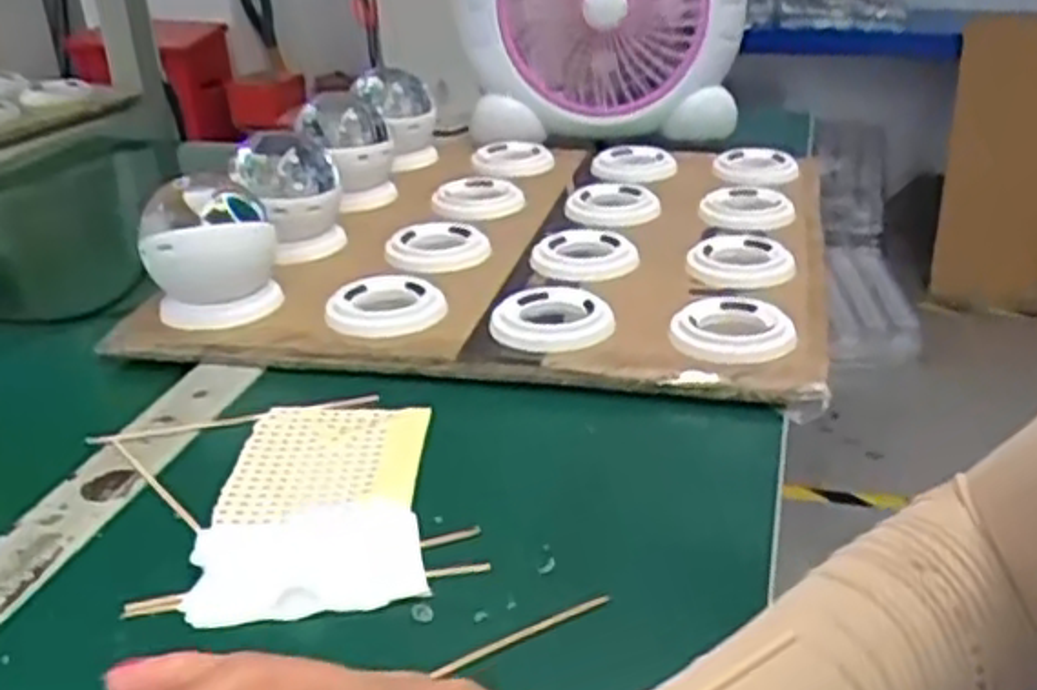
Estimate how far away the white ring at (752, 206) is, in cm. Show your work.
Edges: (698, 207), (794, 210)
Real size: about 7.3 cm
Apparent size = sqrt((794 - 698)^2 + (210 - 207)^2) = 96 px
Focal length: about 1060 px
Depth = focal length * real size / apparent size = 1060 * 7.3 / 96 = 80.6 cm
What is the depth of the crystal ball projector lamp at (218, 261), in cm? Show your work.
Edges: (209, 173), (209, 330)
Real size: about 9.8 cm
Apparent size = 330 - 173 = 157 px
Depth = focal length * real size / apparent size = 1060 * 9.8 / 157 = 66.2 cm
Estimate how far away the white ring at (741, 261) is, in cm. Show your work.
Edges: (685, 263), (795, 263)
Real size: about 7.4 cm
Apparent size = 795 - 685 = 110 px
Depth = focal length * real size / apparent size = 1060 * 7.4 / 110 = 71.3 cm
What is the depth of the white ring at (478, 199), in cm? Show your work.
Edges: (430, 199), (525, 199)
Real size: about 7.5 cm
Apparent size = 525 - 430 = 95 px
Depth = focal length * real size / apparent size = 1060 * 7.5 / 95 = 83.7 cm
